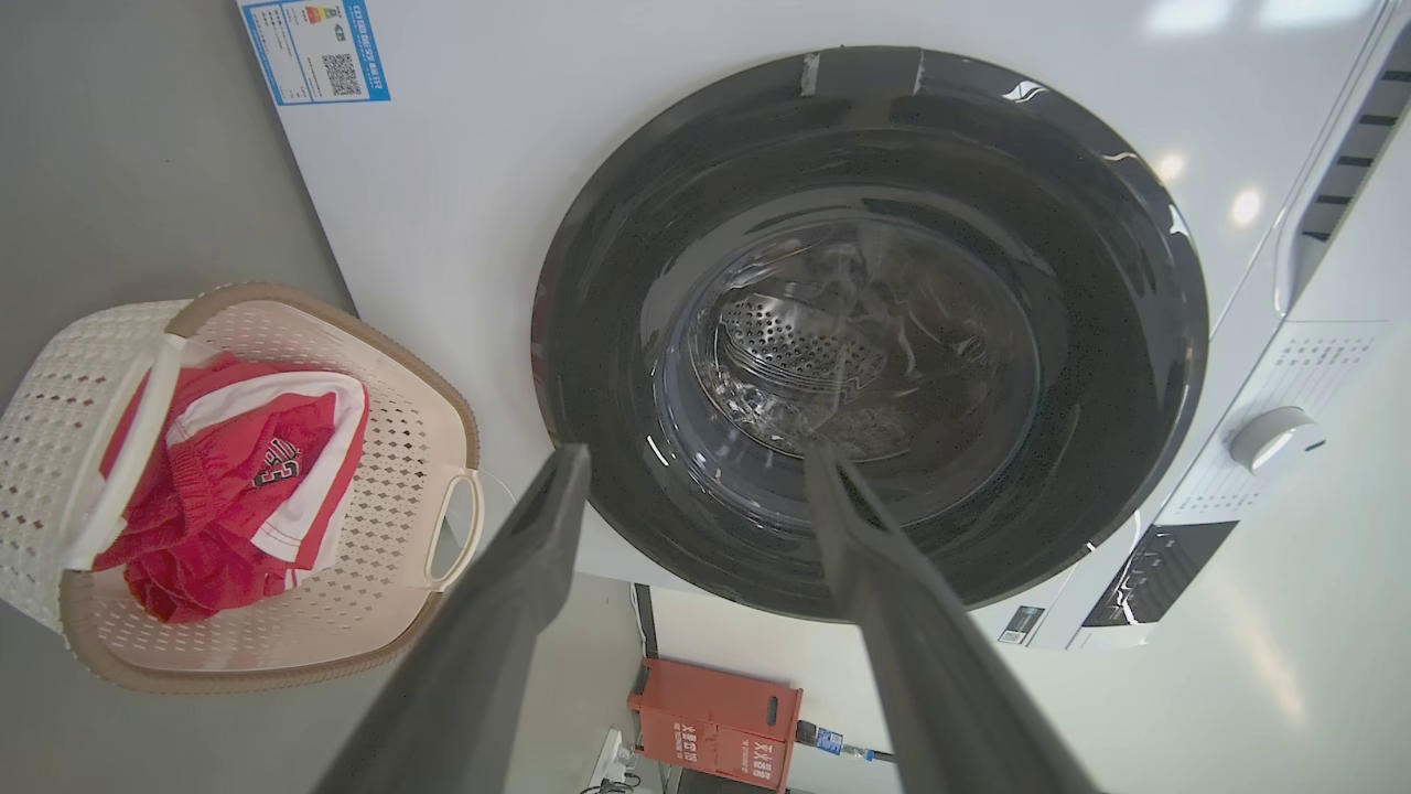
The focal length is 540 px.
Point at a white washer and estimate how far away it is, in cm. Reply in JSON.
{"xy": [448, 167], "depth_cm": 41.9}
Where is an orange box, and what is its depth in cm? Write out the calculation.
Pixel: (718, 715)
Edge pixels: (628, 705), (793, 742)
Apparent size = √((793 - 628)² + (742 - 705)²) = 169 px
Actual size ≈ 41.3 cm
Distance = focal length × actual size / apparent size = 540 × 41.3 / 169 = 132.0 cm
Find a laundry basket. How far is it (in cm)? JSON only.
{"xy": [331, 630], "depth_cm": 41.5}
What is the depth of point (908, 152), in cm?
31.9
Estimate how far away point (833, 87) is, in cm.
29.7
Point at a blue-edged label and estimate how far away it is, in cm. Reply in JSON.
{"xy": [315, 45], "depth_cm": 39.3}
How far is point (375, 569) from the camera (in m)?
0.46
